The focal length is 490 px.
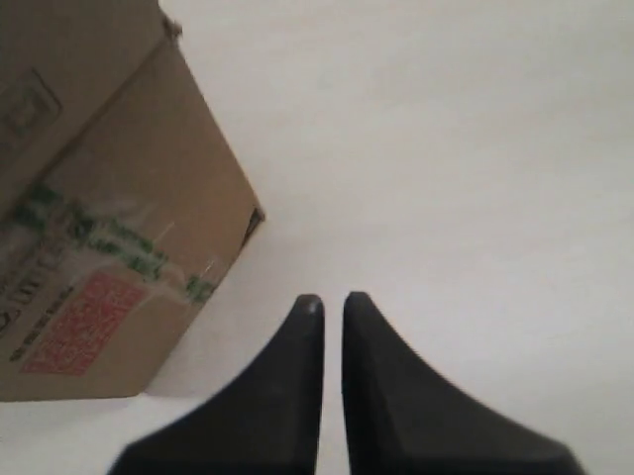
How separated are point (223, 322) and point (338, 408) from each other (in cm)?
8.3

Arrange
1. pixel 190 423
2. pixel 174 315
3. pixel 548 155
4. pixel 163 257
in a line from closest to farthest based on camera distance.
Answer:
1. pixel 190 423
2. pixel 163 257
3. pixel 174 315
4. pixel 548 155

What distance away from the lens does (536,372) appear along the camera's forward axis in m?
0.270

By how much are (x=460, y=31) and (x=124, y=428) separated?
0.341 meters

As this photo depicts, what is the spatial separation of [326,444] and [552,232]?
0.596 feet

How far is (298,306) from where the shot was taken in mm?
108

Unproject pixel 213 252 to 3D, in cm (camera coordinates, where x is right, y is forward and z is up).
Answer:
(-5.5, 26.2, -1.9)

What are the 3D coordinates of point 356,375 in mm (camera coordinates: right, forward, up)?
(7, 88, -28)

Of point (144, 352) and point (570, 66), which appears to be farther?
point (570, 66)

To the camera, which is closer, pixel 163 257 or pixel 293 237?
pixel 163 257

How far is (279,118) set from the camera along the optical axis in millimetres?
341

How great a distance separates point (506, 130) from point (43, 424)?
335 mm

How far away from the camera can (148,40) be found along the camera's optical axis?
14.0 centimetres

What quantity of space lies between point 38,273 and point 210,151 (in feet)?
0.265

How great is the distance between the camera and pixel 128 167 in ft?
0.529

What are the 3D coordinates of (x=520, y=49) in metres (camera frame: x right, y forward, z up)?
(0.145, 0.349, 0.119)

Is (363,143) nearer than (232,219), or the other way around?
(232,219)

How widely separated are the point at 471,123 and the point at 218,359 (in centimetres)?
22.2

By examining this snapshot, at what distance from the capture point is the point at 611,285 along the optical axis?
0.934 ft

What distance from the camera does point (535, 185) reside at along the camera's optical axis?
310 mm

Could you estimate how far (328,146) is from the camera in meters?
0.330

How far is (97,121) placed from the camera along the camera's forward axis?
0.139 m

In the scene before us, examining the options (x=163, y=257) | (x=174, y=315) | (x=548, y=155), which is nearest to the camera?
(x=163, y=257)
